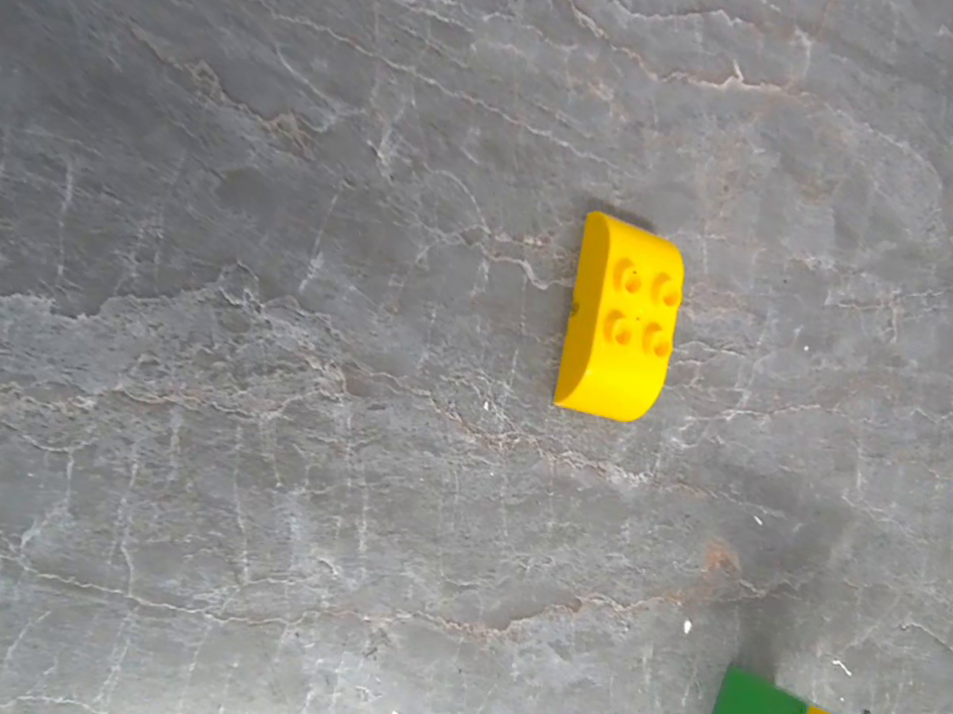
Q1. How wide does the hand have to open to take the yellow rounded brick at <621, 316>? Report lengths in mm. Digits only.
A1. 37

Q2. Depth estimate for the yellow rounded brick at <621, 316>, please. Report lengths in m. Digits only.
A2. 0.215

